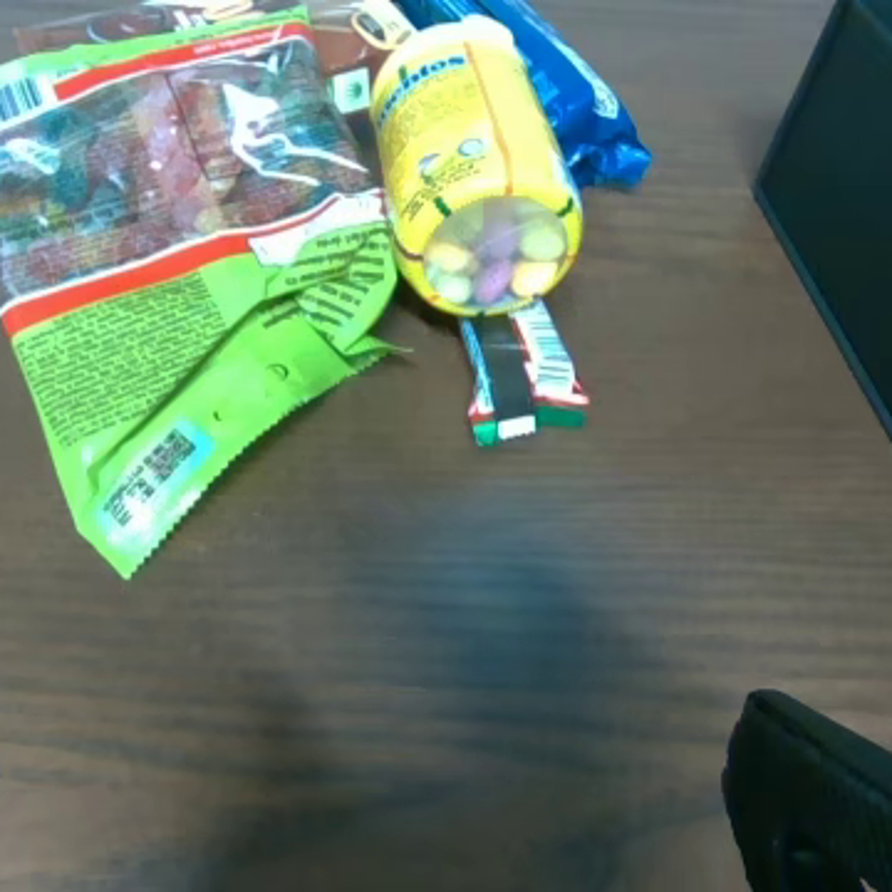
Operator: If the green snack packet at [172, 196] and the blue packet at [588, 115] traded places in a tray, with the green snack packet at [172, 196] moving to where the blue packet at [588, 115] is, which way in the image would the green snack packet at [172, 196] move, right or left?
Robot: right
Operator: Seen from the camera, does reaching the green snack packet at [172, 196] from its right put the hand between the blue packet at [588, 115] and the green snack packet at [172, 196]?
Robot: yes
